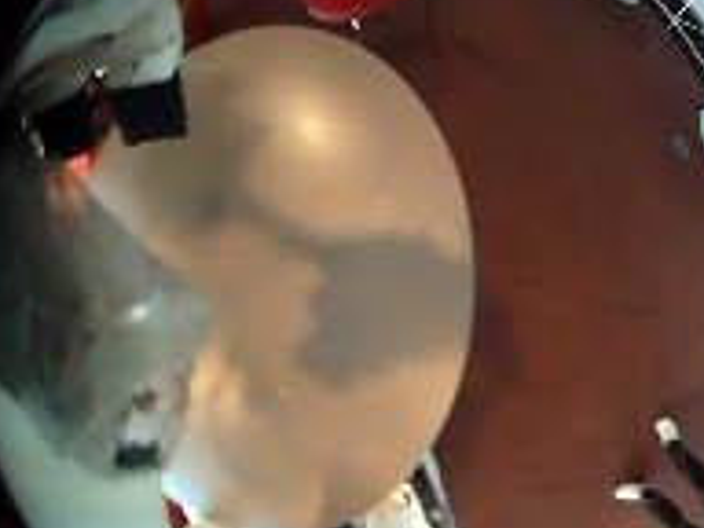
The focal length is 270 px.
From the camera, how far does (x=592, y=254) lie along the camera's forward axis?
2.919ft

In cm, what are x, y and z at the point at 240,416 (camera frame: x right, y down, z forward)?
(-17.4, 20.9, 37.1)

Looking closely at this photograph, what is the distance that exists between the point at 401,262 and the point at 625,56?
2.100m

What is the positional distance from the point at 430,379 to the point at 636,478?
1.765 metres

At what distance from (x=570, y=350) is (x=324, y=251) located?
1152 millimetres

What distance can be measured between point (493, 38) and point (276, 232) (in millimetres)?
1604

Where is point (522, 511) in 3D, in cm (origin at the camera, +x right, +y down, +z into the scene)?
(70.6, 124.8, 86.1)

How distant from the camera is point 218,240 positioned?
0.395 metres

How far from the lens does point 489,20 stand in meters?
1.116

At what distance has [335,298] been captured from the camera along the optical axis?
343 millimetres

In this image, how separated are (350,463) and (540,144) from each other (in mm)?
1356

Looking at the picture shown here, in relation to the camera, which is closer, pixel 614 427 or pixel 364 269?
pixel 364 269

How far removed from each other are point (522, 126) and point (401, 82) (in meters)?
1.045

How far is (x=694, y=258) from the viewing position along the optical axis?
27.20 inches

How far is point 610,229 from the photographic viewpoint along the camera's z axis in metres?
0.868

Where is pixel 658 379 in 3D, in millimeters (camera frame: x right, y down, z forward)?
(1459, 613, 720)

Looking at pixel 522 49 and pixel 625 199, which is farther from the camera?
pixel 522 49

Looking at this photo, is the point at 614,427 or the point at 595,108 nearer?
the point at 614,427

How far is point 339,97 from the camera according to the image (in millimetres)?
365

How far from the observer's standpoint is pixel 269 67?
1.322 ft

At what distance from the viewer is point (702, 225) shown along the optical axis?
679 millimetres
